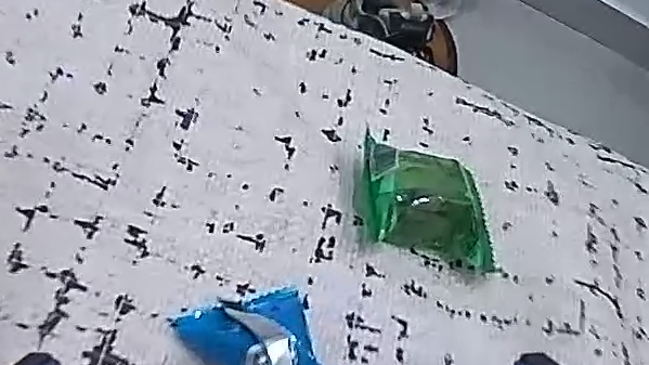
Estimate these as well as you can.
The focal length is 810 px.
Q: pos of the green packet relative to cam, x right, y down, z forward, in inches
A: (1.9, 0.4, 12.0)
